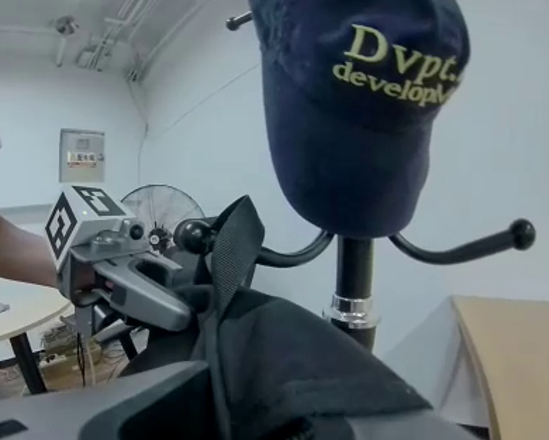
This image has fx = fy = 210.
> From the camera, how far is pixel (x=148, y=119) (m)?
Approx. 2.10 m.
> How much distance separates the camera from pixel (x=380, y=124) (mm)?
Approx. 113 mm.
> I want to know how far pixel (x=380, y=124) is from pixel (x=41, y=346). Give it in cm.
Approx. 253 cm.
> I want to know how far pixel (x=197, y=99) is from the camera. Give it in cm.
Approx. 167 cm.
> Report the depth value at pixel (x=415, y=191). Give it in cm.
Approx. 15 cm.
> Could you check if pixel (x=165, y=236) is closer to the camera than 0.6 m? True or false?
False.
